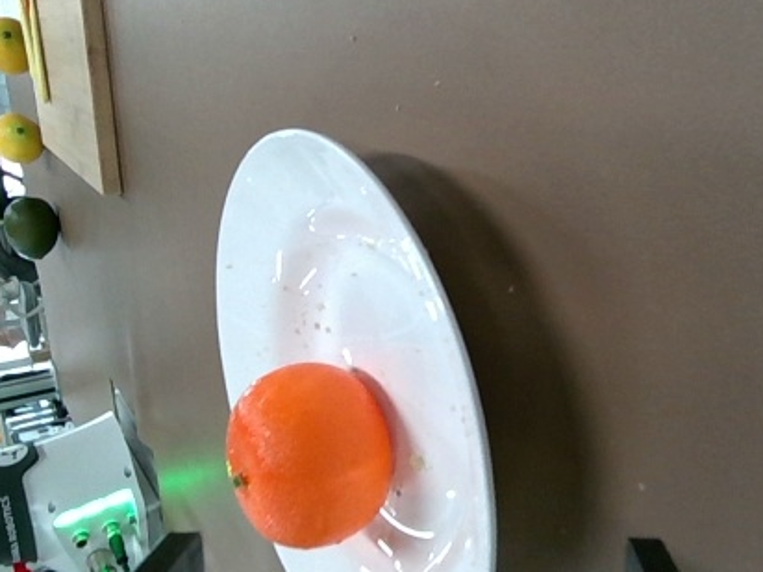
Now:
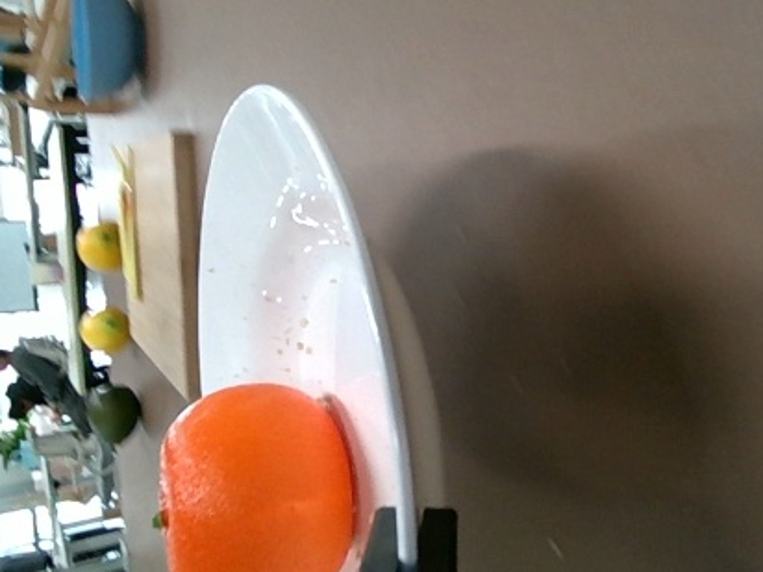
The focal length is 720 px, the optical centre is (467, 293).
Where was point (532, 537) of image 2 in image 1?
hidden
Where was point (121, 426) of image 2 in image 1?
[39, 239]
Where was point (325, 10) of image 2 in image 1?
out of view
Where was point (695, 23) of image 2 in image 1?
out of view
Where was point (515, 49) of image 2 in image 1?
out of view
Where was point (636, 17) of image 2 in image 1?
out of view
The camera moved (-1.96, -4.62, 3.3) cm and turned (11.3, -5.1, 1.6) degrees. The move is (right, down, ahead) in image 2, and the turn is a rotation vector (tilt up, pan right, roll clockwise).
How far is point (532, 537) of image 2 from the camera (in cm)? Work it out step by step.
In image 1: hidden, so can't triangulate
Estimated depth ~ 24.1 cm
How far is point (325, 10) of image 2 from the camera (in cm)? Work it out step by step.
In image 1: out of view, so can't triangulate
Estimated depth ~ 35.3 cm
